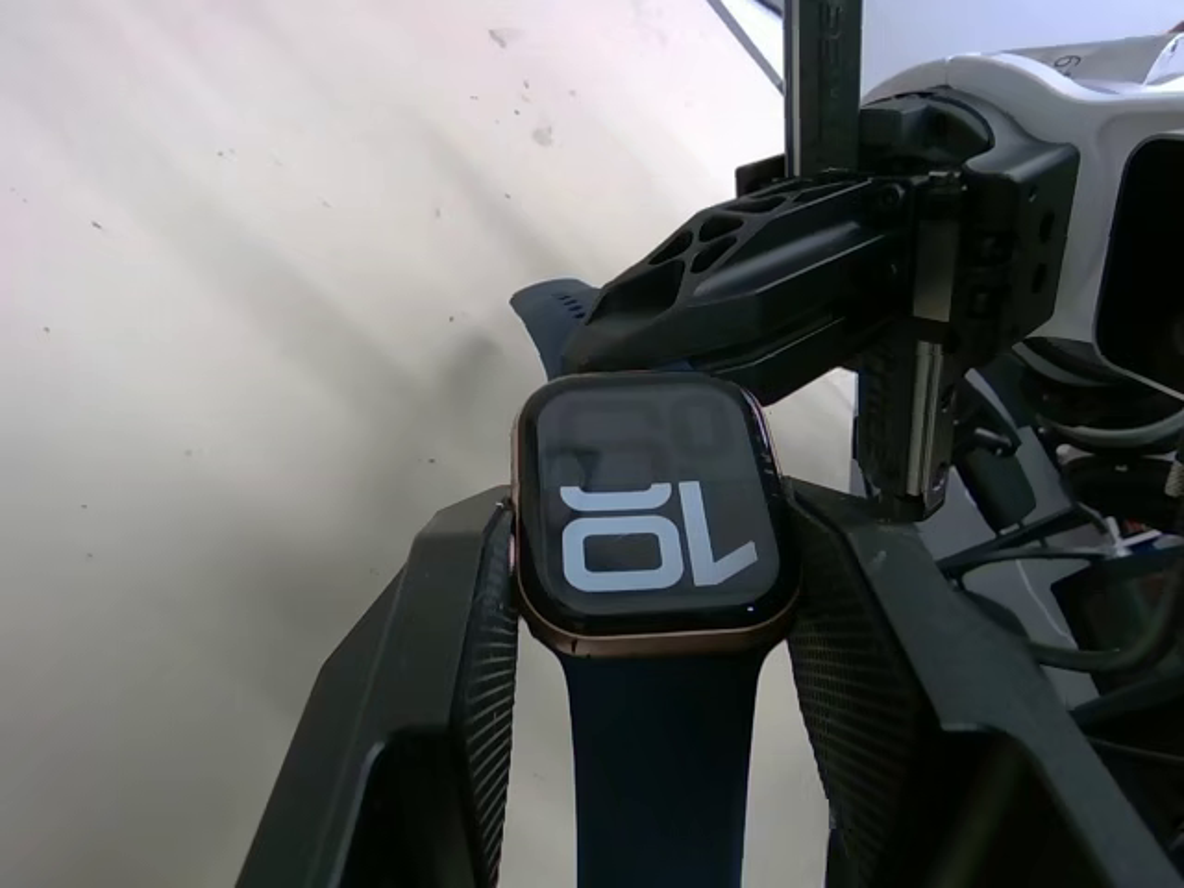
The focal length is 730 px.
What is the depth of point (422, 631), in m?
0.065
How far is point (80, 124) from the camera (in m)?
0.172
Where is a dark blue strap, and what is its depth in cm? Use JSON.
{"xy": [659, 726], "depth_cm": 8.7}
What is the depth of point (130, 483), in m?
0.143
